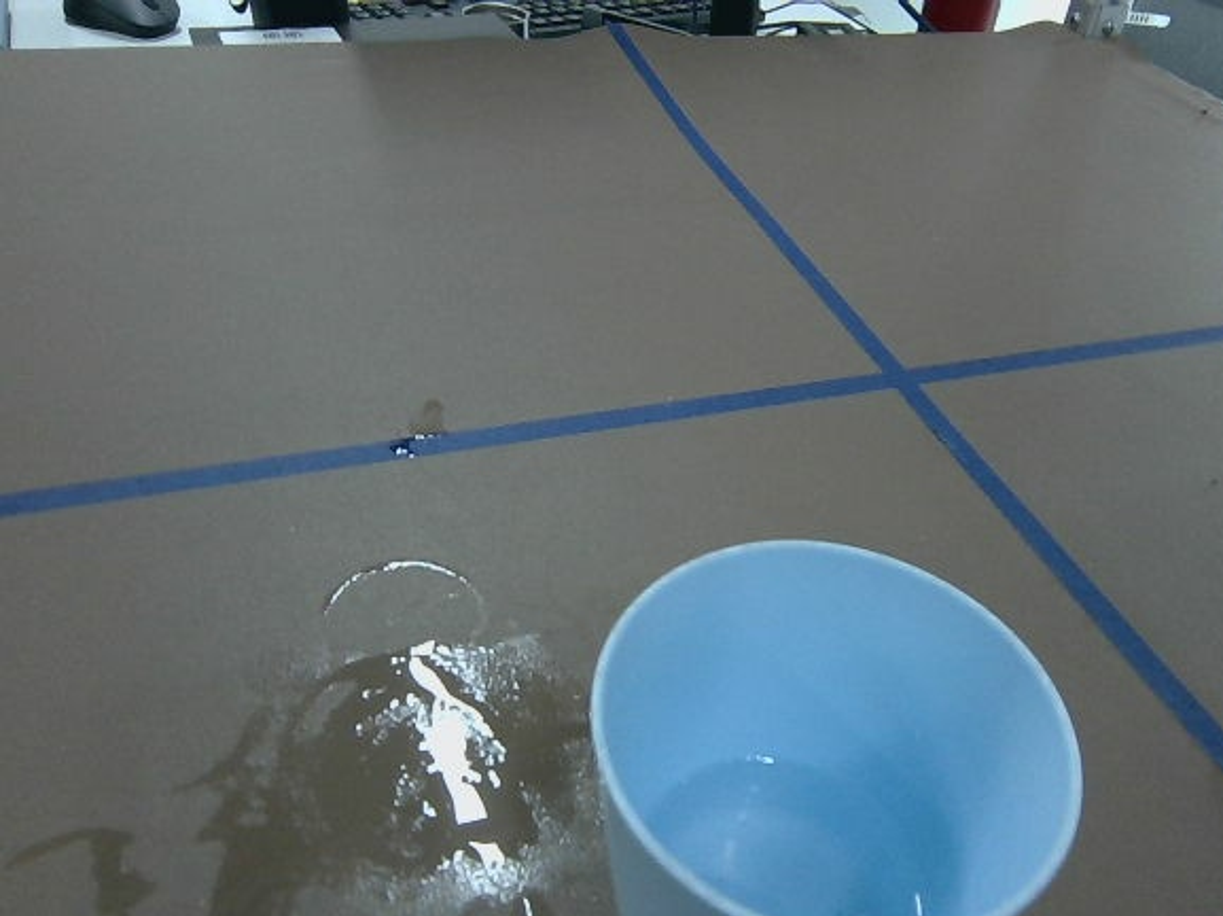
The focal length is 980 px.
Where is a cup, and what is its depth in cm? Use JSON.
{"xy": [840, 774], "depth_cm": 20.8}
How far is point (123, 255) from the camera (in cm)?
39.2
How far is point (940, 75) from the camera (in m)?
0.656
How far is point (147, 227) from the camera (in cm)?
40.9
